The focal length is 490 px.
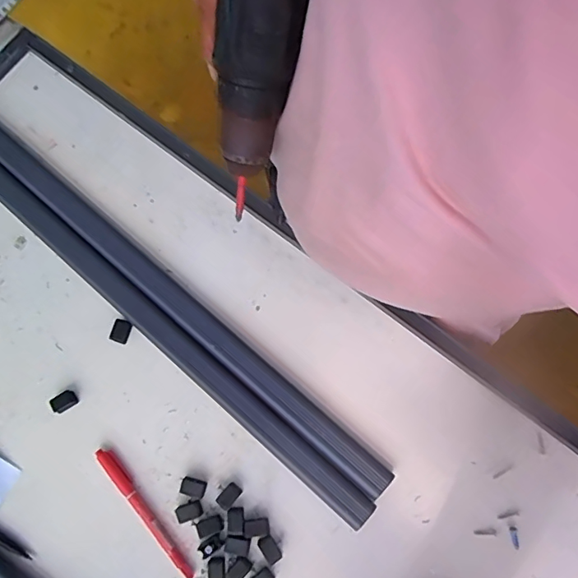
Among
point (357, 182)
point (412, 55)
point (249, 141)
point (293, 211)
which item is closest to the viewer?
point (412, 55)

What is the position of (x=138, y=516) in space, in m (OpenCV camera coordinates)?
(-0.135, 0.204, 0.421)

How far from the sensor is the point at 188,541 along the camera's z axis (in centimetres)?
41.6

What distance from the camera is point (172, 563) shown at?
1.359 feet

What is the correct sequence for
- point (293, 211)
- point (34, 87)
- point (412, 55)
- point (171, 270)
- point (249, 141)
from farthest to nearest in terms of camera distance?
point (34, 87) > point (171, 270) > point (293, 211) > point (249, 141) > point (412, 55)

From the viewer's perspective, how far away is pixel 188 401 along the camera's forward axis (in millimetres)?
458

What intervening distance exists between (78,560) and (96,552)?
0.017 m

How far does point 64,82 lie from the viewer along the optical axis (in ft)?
1.813

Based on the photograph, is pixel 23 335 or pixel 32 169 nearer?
pixel 23 335

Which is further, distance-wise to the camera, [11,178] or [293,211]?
[11,178]

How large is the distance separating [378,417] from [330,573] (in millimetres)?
142

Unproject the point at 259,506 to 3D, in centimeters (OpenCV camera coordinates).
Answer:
(-2.7, 19.6, 42.9)

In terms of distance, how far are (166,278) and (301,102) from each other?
0.235 m

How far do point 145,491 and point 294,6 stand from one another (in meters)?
0.395

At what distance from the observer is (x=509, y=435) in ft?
1.480

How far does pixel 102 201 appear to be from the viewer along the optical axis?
1.679 ft

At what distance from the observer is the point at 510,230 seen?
26.3 centimetres

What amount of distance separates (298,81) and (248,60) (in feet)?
0.116

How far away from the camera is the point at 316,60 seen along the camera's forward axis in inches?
12.42

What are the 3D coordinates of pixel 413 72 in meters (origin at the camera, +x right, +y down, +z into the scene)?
(0.063, -0.108, 0.260)

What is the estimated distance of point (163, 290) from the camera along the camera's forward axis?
492 millimetres

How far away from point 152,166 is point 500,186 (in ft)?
1.229
